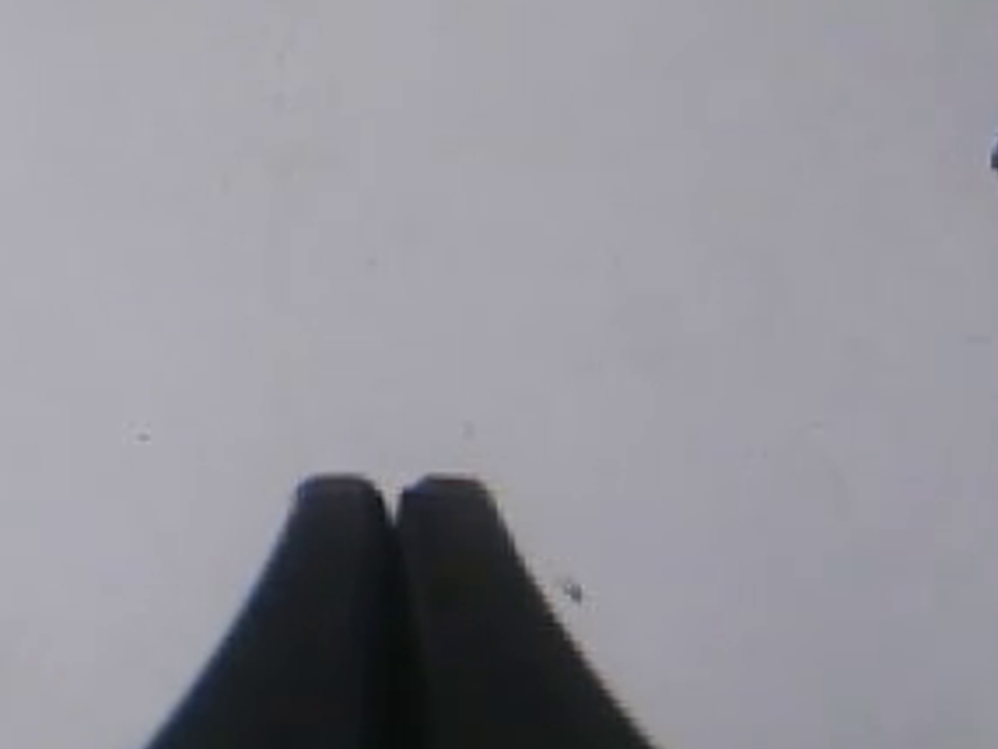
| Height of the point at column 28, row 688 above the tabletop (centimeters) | 0.0 |
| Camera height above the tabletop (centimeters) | 23.5 |
